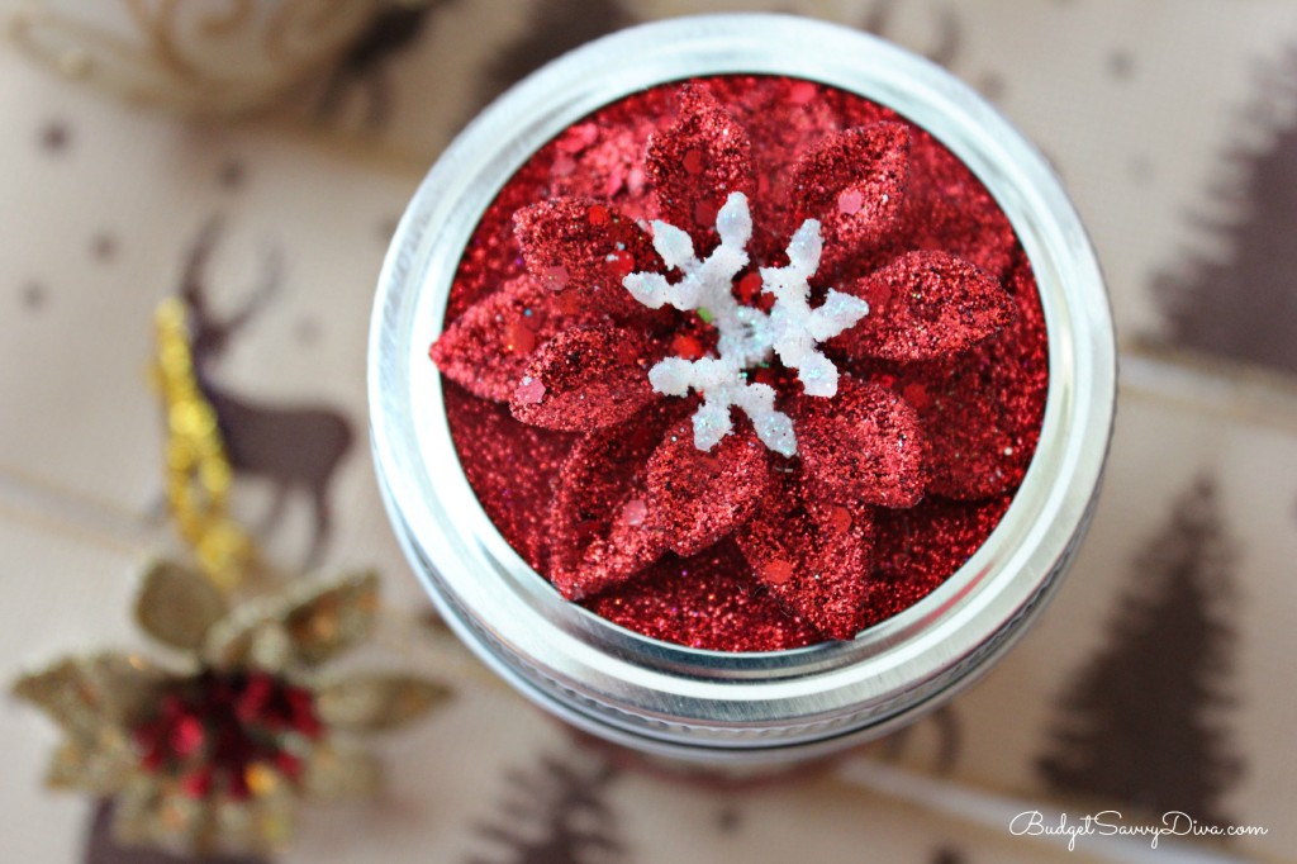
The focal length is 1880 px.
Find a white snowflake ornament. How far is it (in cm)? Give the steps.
Pixel: (745, 324)
Edge pixels: (716, 216), (784, 454)
Size in the image = √((784 − 716)² + (454 − 216)²) = 248 px
Actual size ≈ 2.3 cm
Distance from the camera = focal length × actual size / size in the image = 1880 × 2.3 / 248 = 17.4 cm
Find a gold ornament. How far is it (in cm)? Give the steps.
Pixel: (224, 713)
Edge pixels: (53, 756), (442, 687)
Size in the image = √((442 − 53)² + (756 − 687)²) = 395 px
Actual size ≈ 5.0 cm
Distance from the camera = focal length × actual size / size in the image = 1880 × 5.0 / 395 = 23.8 cm
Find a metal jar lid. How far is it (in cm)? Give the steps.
Pixel: (674, 673)
Edge pixels: (716, 756), (752, 14)
Size in the image = √((752 − 716)² + (756 − 14)²) = 743 px
Actual size ≈ 7.5 cm
Distance from the camera = focal length × actual size / size in the image = 1880 × 7.5 / 743 = 19.0 cm
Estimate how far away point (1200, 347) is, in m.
0.252
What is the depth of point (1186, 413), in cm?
25.0
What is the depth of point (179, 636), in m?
0.235
